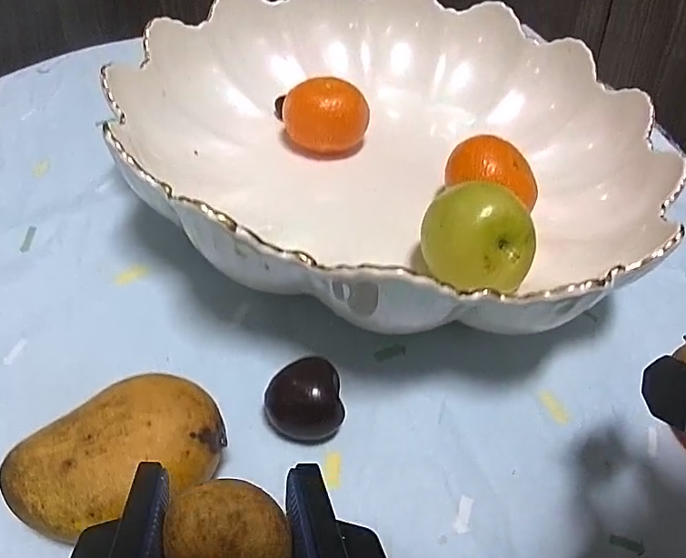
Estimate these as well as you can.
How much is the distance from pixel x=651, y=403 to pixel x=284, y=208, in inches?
7.2 inches
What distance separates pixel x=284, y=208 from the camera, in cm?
26.7 centimetres
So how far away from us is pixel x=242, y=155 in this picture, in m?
0.293 metres
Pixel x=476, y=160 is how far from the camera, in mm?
248 millimetres
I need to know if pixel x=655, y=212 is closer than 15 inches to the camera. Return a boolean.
true
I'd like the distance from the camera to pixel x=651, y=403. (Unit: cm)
15.2 centimetres
